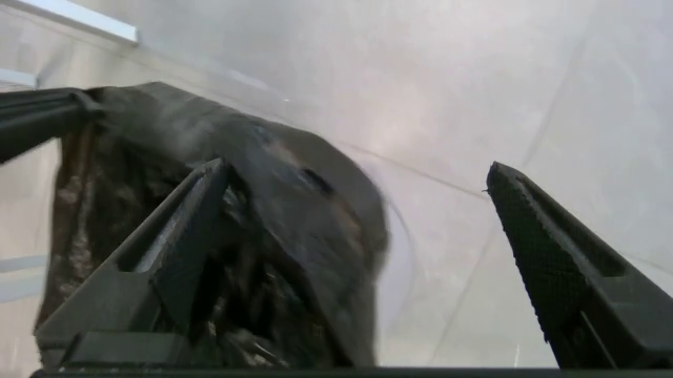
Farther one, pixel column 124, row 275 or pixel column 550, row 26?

pixel column 550, row 26

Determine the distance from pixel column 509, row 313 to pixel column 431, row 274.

9 centimeters

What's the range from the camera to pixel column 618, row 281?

9 centimeters

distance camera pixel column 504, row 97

36 centimeters

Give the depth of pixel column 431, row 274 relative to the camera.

39 centimeters

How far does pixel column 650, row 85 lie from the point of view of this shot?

30 centimeters

